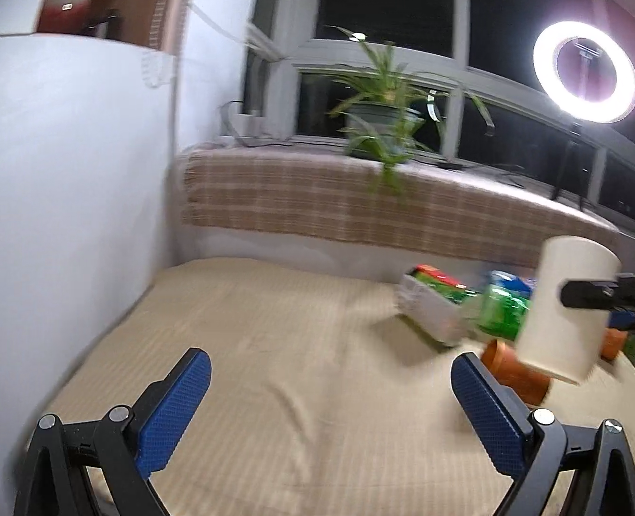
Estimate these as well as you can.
Is the point at x=104, y=388 more distant from the camera than 15 centimetres?
Options: Yes | No
Yes
How far away from the viewer does the point at x=200, y=450 sit?
Options: 19.9 centimetres | 11.6 centimetres
19.9 centimetres
How far from the camera would you say the point at x=166, y=239 is?
Options: 472.3 centimetres | 225.8 centimetres | 108.0 centimetres | 51.6 centimetres
51.6 centimetres
camera to the point at x=272, y=194 distance pls
Options: 48.7 centimetres | 183.1 centimetres | 355.2 centimetres | 94.4 centimetres
48.7 centimetres
Estimate the distance from the camera to the point at x=287, y=390.
Options: 12.9 centimetres | 130.3 centimetres | 60.3 centimetres | 27.9 centimetres
27.9 centimetres
Where along the depth axis is the point at x=456, y=212, counting from the camera?
Options: 45.1 centimetres | 66.3 centimetres | 97.6 centimetres
45.1 centimetres
Could you estimate how far the point at x=274, y=503 is from the camera?
Options: 30.8 centimetres | 16.6 centimetres | 57.3 centimetres
16.6 centimetres
Distance, the point at x=456, y=212 to the point at x=166, y=239?
Options: 89.9 centimetres | 31.5 centimetres | 18.7 centimetres | 53.2 centimetres
53.2 centimetres
